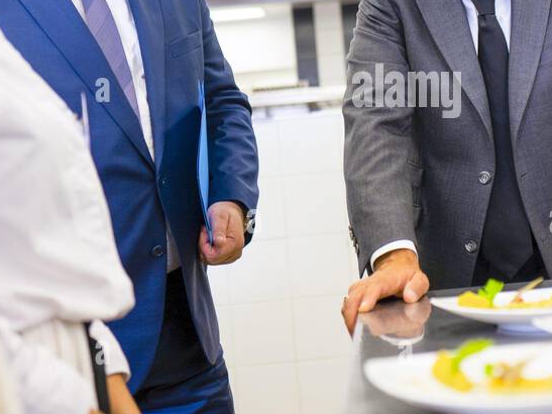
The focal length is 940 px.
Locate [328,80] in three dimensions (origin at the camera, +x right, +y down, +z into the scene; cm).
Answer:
(52, -125, 929)

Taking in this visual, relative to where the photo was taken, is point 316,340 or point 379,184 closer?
point 379,184

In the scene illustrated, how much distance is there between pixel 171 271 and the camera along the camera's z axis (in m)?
1.67

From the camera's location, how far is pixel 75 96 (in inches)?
58.6

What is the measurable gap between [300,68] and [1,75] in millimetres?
8643

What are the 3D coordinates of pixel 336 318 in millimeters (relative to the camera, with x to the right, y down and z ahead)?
(229, 413, 3545)

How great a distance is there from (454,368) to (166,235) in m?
0.91

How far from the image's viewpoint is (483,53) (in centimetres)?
176

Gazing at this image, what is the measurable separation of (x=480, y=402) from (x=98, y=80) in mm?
995

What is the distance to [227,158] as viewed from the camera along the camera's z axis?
184 cm

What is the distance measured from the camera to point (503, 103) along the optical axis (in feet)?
5.72

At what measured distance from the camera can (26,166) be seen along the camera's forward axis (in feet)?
2.74

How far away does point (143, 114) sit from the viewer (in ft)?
5.09

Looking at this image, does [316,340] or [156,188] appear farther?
[316,340]

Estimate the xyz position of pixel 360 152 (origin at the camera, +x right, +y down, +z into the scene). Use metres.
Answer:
(0.15, -0.10, 1.68)

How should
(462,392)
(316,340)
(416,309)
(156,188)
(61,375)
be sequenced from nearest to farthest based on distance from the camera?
(462,392) < (61,375) < (416,309) < (156,188) < (316,340)

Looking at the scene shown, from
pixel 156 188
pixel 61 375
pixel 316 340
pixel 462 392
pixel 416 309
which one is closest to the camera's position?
pixel 462 392

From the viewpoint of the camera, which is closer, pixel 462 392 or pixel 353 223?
pixel 462 392

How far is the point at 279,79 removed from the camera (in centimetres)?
952

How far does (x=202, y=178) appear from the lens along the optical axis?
1.66m

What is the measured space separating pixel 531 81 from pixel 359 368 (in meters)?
0.93

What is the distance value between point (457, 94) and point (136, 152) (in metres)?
0.59

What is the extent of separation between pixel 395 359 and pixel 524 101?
3.23 ft
